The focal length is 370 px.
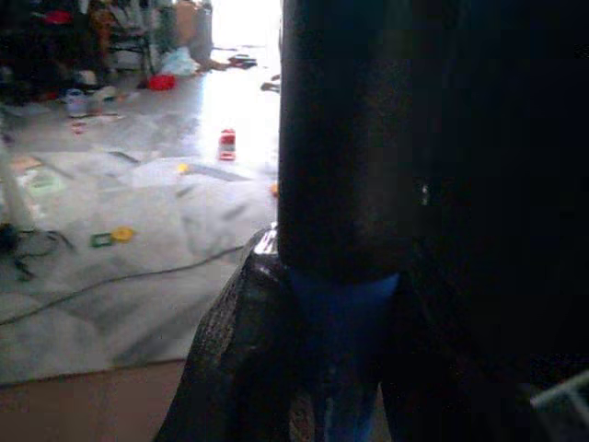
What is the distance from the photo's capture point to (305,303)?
0.221 feet

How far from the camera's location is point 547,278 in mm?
847

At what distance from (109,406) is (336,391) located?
98.6 cm

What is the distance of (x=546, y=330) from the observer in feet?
2.928

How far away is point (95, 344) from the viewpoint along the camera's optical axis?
979 mm

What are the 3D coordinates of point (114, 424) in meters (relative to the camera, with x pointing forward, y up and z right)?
(0.839, -0.464, -0.404)

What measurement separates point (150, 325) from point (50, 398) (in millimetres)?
267

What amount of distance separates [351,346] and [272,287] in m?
0.019

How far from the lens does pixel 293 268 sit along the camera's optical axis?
6.8cm

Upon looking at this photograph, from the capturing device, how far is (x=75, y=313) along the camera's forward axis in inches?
41.55

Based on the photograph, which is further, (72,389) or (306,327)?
(72,389)

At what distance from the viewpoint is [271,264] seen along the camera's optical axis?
70mm

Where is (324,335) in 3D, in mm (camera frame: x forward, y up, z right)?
(69, -22, 6)

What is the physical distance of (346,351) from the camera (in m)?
0.071

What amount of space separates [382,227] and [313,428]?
48 millimetres

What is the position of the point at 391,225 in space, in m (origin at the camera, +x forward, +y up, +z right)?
(0.060, -0.001, 0.016)

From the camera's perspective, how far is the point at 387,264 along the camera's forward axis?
0.064 m

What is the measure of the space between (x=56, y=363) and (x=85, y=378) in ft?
0.295

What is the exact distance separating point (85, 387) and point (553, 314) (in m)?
1.117

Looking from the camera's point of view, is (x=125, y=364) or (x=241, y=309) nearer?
(x=241, y=309)
